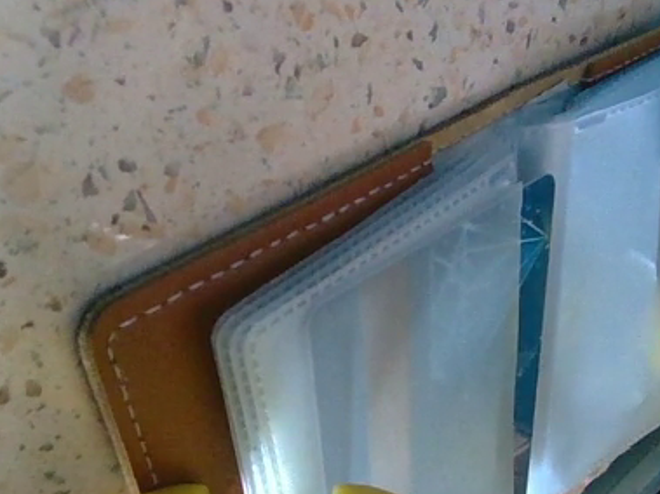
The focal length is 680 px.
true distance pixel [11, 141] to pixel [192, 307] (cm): 2.7
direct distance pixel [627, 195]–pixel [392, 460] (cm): 6.9
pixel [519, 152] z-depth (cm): 10.9
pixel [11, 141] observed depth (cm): 6.1
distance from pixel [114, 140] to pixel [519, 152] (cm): 6.6
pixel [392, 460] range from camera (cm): 10.2
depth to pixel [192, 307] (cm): 7.7
